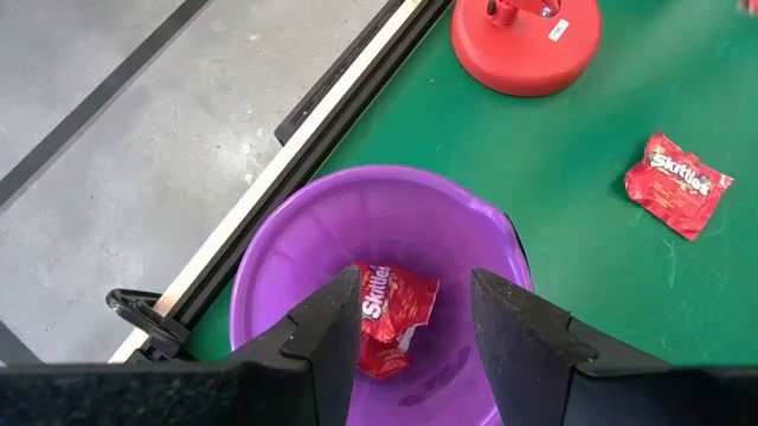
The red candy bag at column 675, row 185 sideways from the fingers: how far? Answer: 258 mm right
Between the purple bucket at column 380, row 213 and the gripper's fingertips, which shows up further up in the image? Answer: the purple bucket at column 380, row 213
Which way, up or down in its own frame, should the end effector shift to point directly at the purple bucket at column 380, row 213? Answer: down
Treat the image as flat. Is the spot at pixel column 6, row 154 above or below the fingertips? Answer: above
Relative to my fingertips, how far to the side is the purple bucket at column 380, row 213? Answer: 12 mm left
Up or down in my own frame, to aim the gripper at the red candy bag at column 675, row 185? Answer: down
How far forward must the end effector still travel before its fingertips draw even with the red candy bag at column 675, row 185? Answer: 243 mm
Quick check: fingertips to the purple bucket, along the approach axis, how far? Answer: 156 mm
